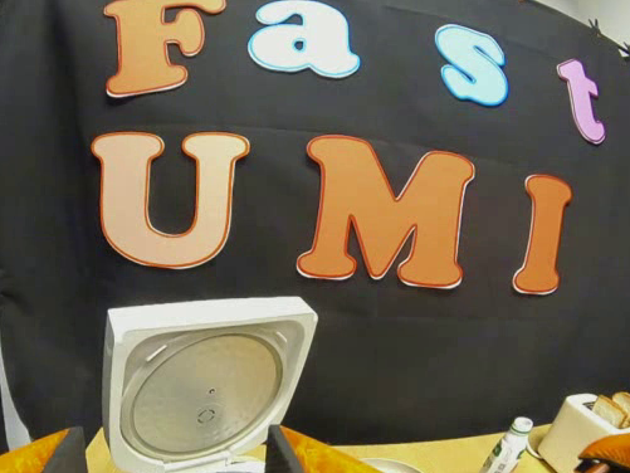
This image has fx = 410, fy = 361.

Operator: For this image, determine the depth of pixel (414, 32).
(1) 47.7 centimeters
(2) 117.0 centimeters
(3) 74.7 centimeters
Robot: (3) 74.7 centimeters
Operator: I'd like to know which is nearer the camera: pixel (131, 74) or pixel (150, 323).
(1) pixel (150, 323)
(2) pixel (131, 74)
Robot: (1) pixel (150, 323)
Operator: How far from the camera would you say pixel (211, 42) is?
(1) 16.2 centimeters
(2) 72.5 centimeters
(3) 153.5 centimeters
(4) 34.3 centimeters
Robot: (2) 72.5 centimeters
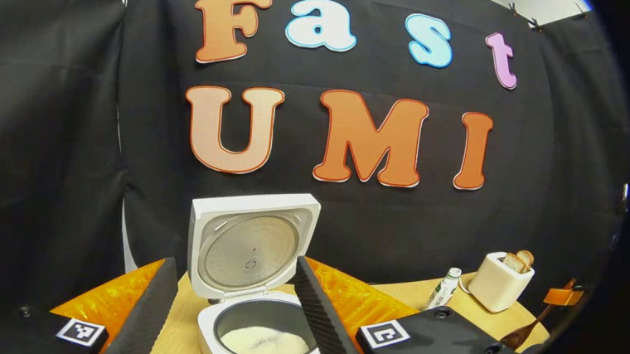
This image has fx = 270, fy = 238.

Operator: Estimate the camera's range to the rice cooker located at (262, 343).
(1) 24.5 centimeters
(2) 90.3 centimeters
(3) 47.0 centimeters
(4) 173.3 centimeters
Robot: (3) 47.0 centimeters
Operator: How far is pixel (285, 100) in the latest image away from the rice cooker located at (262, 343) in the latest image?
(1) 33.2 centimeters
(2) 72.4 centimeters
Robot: (2) 72.4 centimeters
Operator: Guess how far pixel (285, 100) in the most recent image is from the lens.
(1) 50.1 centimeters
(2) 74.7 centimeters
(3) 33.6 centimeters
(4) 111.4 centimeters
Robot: (2) 74.7 centimeters
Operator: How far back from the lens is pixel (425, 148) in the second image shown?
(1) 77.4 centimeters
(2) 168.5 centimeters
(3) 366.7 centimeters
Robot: (1) 77.4 centimeters
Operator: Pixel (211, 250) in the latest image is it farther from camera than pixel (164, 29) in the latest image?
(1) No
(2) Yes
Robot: (1) No
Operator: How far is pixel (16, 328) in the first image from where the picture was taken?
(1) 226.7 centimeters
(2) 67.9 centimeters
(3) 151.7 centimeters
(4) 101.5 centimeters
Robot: (2) 67.9 centimeters
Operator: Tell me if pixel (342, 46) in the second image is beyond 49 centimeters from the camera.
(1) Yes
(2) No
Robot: (1) Yes
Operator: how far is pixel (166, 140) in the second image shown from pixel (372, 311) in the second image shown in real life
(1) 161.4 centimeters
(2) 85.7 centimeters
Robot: (2) 85.7 centimeters
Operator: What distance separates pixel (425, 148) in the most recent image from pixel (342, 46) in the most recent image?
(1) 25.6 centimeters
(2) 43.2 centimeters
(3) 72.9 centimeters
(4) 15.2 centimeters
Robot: (2) 43.2 centimeters
